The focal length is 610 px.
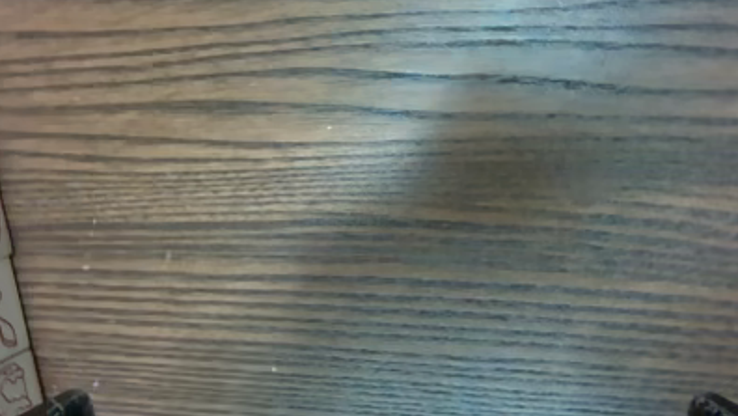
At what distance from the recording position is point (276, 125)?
0.167 meters

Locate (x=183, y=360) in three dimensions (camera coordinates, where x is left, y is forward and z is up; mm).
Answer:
(56, 183, -46)

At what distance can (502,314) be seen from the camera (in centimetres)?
16.2

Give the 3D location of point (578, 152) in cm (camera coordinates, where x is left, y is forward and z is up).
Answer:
(-5.3, 15.2, 1.4)

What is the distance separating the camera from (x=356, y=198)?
0.542 ft

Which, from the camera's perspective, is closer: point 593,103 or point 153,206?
point 593,103

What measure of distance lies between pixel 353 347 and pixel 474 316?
3.6 centimetres

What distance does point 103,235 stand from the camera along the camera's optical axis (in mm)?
183

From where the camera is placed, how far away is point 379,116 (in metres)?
0.161

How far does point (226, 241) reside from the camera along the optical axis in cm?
17.5

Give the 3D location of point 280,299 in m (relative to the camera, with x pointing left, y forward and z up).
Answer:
(0.025, 0.174, -0.026)

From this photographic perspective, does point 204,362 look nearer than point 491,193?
No

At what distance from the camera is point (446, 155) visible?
159 millimetres

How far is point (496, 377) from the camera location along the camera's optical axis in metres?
0.164

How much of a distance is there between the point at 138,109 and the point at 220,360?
7.7cm

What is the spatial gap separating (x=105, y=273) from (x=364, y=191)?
8.4 centimetres

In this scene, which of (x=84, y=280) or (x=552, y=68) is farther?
(x=84, y=280)

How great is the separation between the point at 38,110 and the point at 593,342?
172 mm

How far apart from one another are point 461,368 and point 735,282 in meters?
0.073

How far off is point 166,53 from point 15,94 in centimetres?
5.1

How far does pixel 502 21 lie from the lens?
0.497 feet
